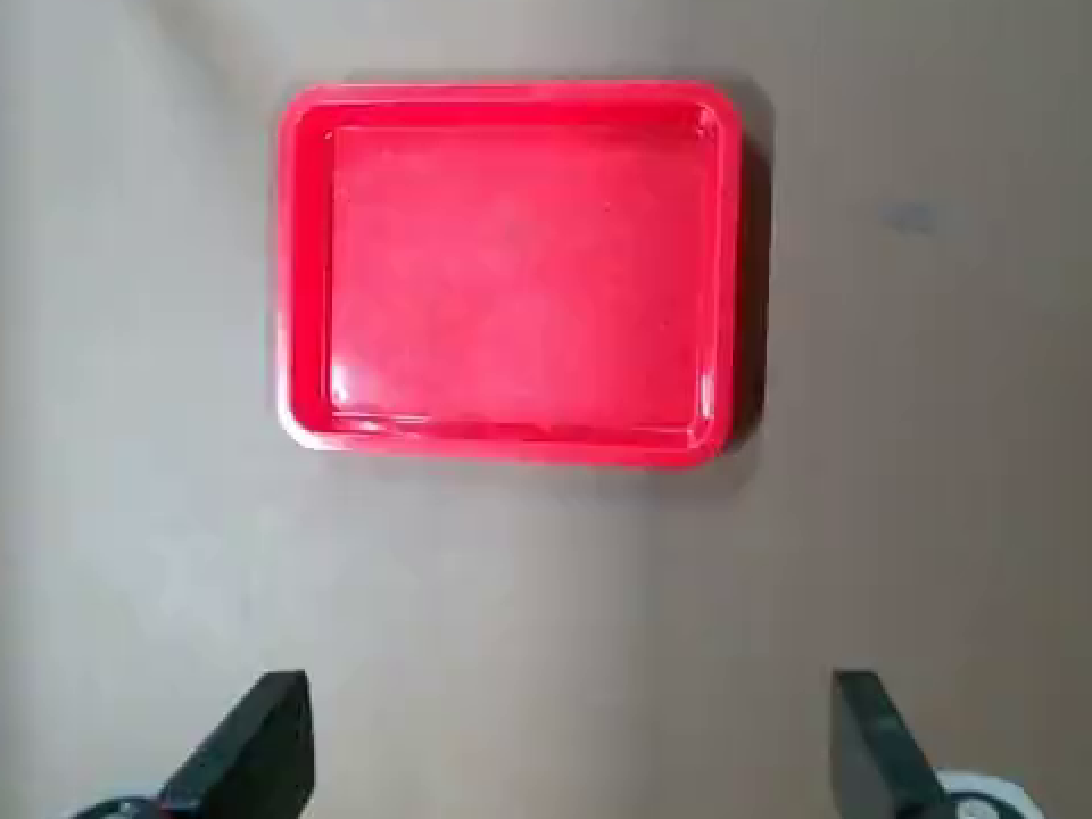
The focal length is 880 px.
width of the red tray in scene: 330 millimeters
